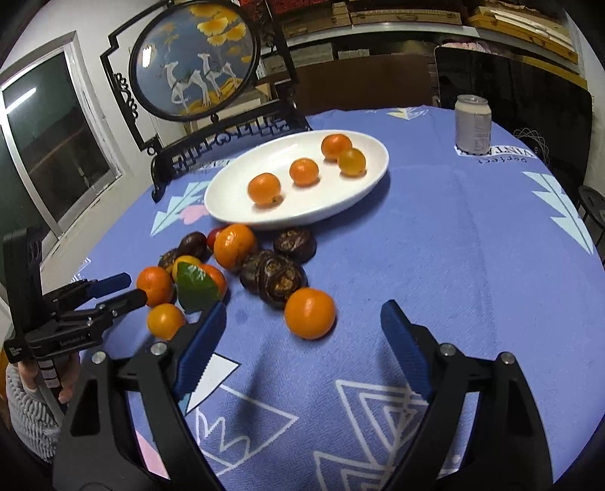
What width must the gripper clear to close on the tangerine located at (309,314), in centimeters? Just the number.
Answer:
3.5
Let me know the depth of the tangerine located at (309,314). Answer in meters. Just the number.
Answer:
0.147
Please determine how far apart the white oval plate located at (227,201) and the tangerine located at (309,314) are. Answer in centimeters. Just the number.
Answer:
22.4
